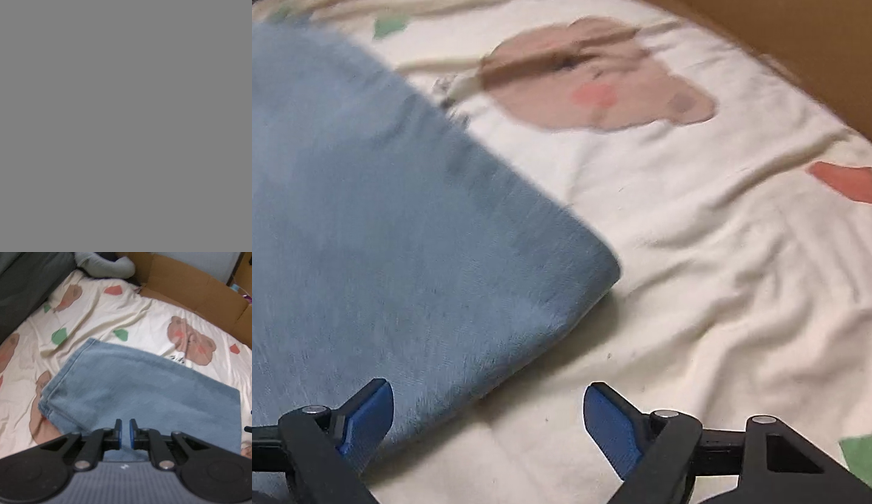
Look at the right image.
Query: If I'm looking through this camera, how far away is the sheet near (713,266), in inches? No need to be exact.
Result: 10 in, roughly.
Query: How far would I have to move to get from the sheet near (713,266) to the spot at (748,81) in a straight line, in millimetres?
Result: Roughly 259 mm.
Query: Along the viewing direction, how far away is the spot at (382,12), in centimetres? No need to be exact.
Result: Roughly 47 cm from the viewpoint.
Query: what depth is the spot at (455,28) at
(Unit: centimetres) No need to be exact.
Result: Around 44 cm.
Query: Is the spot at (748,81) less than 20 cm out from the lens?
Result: no
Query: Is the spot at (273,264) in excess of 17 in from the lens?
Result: no
